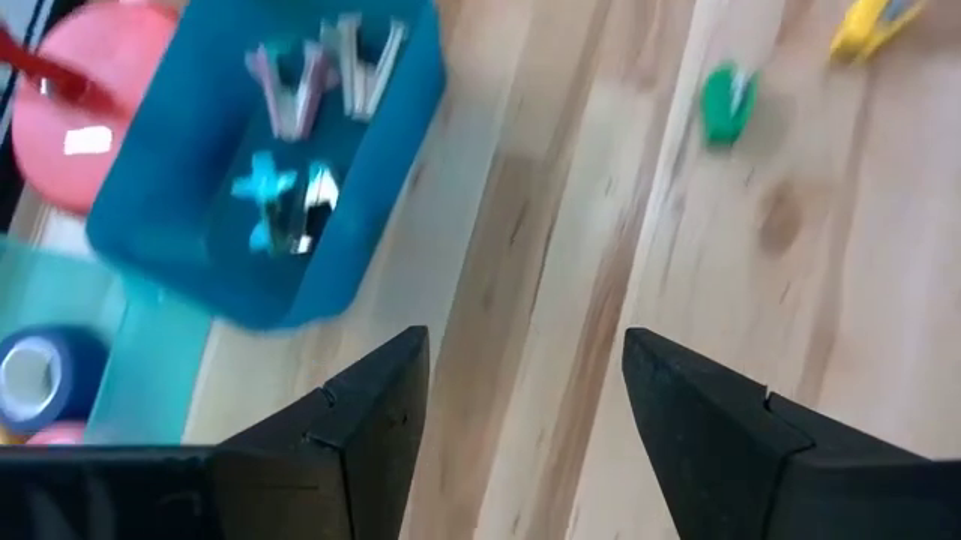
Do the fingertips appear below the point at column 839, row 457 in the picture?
No.

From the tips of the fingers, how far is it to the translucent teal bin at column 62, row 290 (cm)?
About 35.5 cm from the translucent teal bin at column 62, row 290.

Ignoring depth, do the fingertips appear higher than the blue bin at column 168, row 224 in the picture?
No.

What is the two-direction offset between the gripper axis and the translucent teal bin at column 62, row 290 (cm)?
To center the translucent teal bin at column 62, row 290 on the tool axis, the gripper moves 28.9 cm to the left and 6.2 cm down.

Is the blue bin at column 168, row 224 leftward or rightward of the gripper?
Hmm, left.

